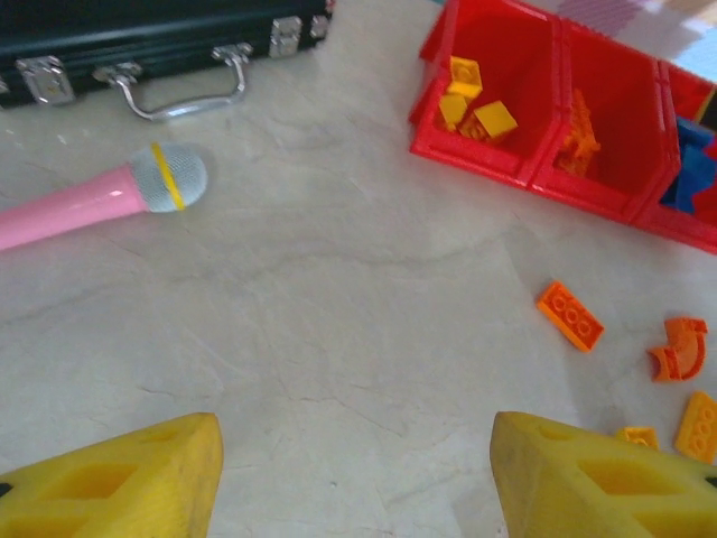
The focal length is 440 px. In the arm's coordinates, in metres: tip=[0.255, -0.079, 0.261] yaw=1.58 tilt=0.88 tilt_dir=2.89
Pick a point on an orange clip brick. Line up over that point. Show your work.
Orange clip brick: at (558, 305)
Spot straight below the gripper: (251, 444)
Gap right in the picture ≈ 0.271 m
Gap up in the picture ≈ 0.120 m
Picture right, in the arm's axes = (cos(yaw), sin(yaw)) = (cos(1.58), sin(1.58)) = (-0.009, 1.000)
Picture up, in the arm's axes = (-sin(yaw), cos(yaw)) = (-1.000, -0.009)
Move = gap right × picture right + gap up × picture up = 0.271 × (-0.009, 1.000) + 0.120 × (-1.000, -0.009) = (-0.122, 0.270) m
Target = tip + move = (0.255, -0.079) + (-0.122, 0.270) = (0.133, 0.191) m
Length of the move = √((-0.122)² + 0.270²) = 0.296 m
Lined up before the move (within 0.02 m)? 0.296 ≥ 0.02, so no
